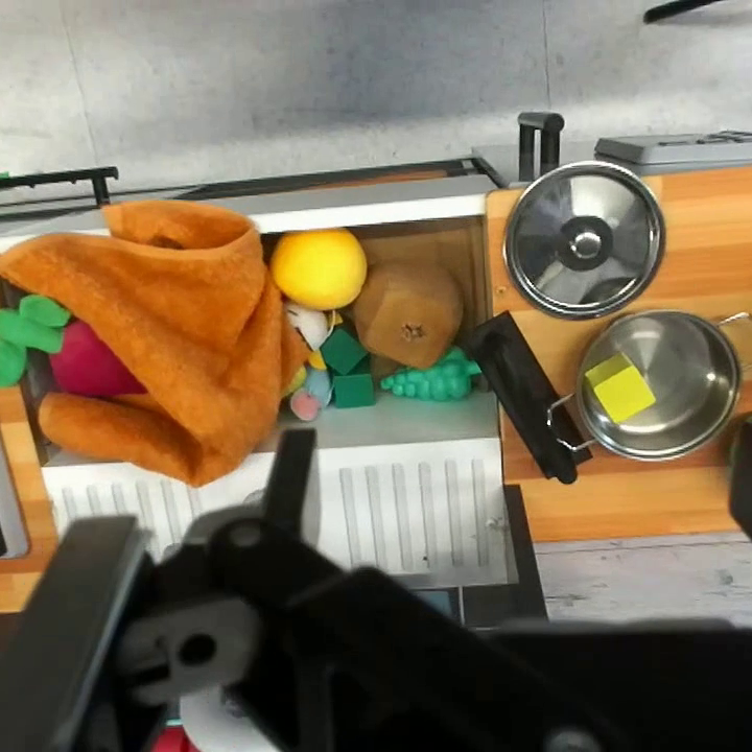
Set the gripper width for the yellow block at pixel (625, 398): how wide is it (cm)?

3.2 centimetres

